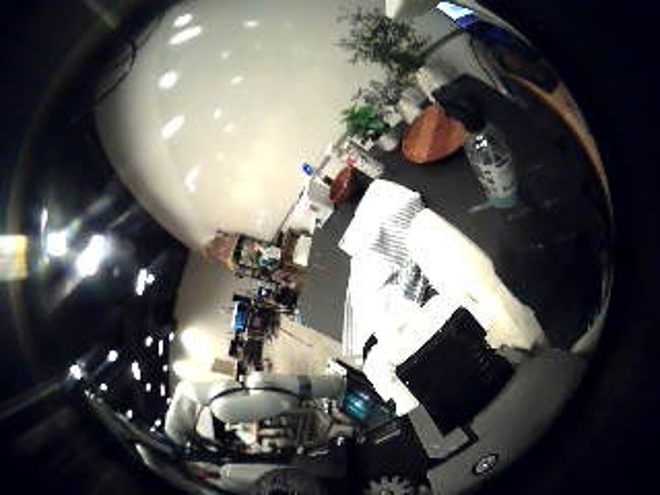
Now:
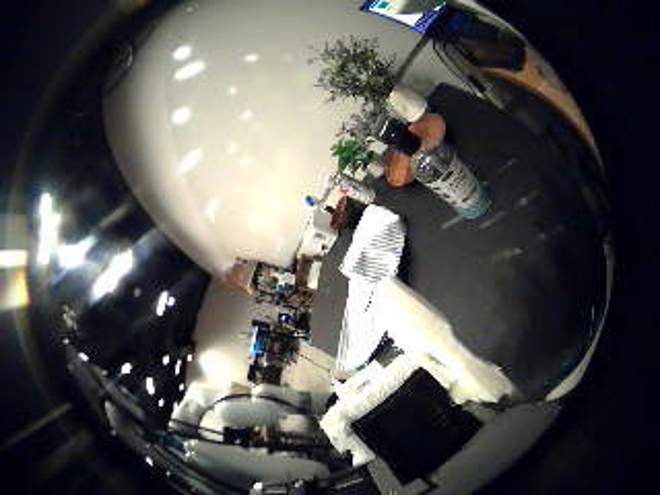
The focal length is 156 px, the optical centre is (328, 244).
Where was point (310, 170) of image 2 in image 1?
[307, 138]
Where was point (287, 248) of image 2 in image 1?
[272, 221]
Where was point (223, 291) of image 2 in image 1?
[203, 265]
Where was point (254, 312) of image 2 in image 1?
[235, 287]
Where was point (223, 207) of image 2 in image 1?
[206, 174]
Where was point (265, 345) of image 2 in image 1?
[246, 320]
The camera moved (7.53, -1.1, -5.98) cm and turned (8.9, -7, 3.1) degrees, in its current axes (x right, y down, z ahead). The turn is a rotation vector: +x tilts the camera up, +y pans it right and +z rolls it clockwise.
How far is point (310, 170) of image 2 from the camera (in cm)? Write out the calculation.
Match in image 1: (307, 138)
Lens distortion: too large to triangulate
Depth ≈ 93.5 cm
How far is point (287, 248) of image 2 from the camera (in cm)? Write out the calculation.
Match in image 1: (272, 221)
Lens distortion: small
Without the rotation = (272, 221) rotated by (-8.9, 7, -3.1) degrees = (293, 248)
Shift in x = 293 − 287 = 6 px, too small to triangulate
Depth ≈ 193.1 cm
